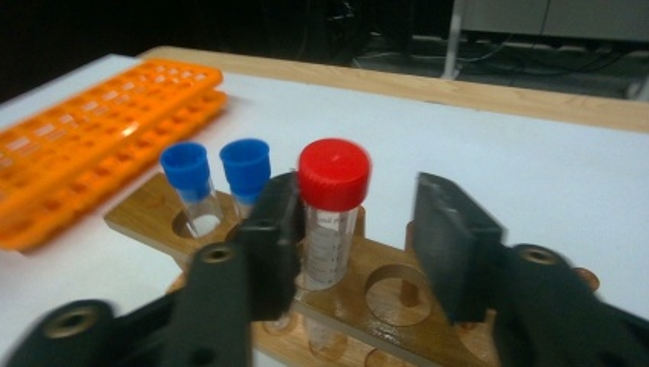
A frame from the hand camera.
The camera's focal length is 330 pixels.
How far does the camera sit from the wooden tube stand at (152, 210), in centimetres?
About 15.2 centimetres
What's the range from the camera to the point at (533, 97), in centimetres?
About 37.9 centimetres
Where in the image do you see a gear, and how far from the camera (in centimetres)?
Not in this picture
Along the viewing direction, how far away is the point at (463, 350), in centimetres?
About 9.3 centimetres
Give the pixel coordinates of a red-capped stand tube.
(329, 210)
